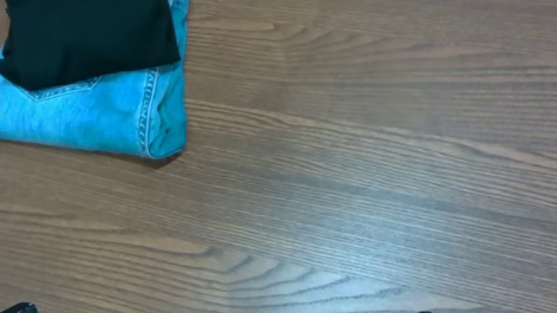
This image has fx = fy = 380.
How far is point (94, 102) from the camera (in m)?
0.408
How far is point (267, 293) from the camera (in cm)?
36.0
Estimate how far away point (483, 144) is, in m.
0.389
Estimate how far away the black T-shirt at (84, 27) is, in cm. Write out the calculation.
Real size: about 18.0 cm
Opposite edges: (8, 33), (172, 21)
Apparent size = sqrt((172 - 8)^2 + (33 - 21)^2) = 164 px
Depth = focal length * real size / apparent size = 380 * 18.0 / 164 = 41.7 cm
